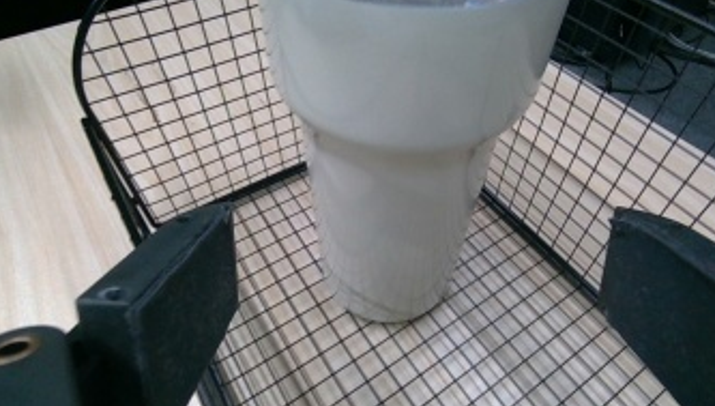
How far back from the lens is pixel 342,355, in cm? Digits only.
25.4
How far back from the lens is the tumbler near 406,117, in cm? Digits only.
13.0
How far back from the lens is pixel 681,273, in cm? Digits only.
7.0
